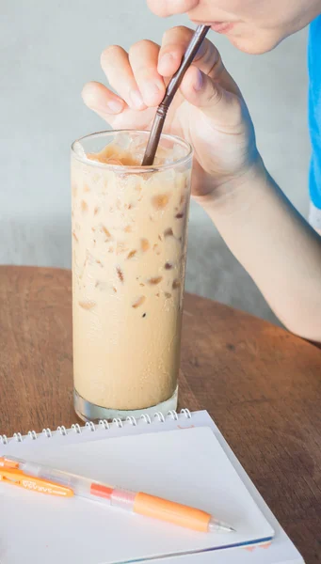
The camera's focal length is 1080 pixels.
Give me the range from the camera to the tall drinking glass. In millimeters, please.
about 585 millimeters

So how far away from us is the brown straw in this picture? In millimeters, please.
about 600 millimeters

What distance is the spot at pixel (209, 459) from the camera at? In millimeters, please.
about 560 millimeters

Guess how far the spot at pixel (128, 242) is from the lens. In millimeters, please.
about 579 millimeters

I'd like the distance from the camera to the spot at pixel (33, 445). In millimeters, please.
about 572 millimeters

